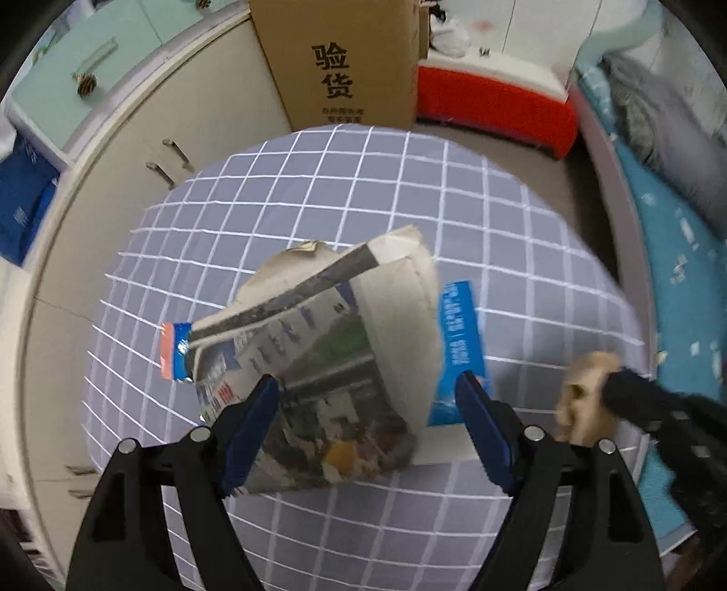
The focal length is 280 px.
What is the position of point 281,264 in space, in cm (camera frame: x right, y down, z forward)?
(-4.3, -2.0, 13.8)

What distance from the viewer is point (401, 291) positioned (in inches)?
4.58

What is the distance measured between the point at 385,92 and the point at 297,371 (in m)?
0.925

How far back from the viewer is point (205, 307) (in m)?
0.212

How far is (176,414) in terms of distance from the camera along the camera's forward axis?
187 millimetres

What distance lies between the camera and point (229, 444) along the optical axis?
0.066 meters

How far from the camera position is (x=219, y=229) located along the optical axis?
232 mm

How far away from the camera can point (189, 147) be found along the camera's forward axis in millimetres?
512

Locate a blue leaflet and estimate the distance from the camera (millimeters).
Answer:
(461,328), 174 millimeters

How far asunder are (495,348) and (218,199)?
0.288m

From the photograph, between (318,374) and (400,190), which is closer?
(318,374)

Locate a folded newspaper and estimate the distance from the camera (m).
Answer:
(318,364), 0.120 m

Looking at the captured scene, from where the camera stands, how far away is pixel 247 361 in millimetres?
129

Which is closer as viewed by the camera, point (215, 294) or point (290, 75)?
point (215, 294)

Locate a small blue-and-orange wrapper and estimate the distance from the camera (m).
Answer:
(175,353), 0.190 m

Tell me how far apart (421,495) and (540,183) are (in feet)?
4.469

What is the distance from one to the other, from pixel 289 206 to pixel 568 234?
0.833ft

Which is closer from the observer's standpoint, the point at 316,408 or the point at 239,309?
the point at 316,408

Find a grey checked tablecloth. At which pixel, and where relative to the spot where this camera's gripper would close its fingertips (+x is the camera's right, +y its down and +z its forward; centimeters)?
(523, 255), offset (12.7, -7.4, 6.7)

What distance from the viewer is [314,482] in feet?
0.369

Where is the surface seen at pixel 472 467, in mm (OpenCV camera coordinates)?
(73, 112, 159)
